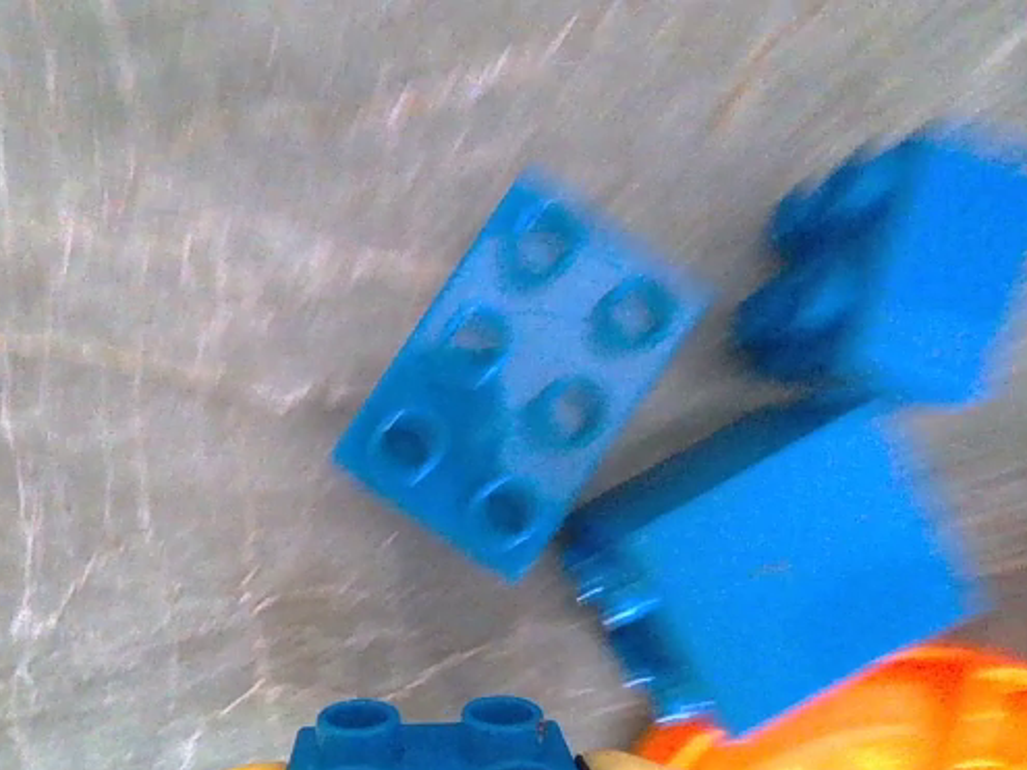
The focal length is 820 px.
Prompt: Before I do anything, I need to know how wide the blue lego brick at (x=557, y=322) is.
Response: About 31 millimeters

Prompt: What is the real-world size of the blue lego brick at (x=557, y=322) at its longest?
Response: About 48 millimeters

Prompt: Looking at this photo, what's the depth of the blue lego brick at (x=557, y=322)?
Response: About 111 millimeters

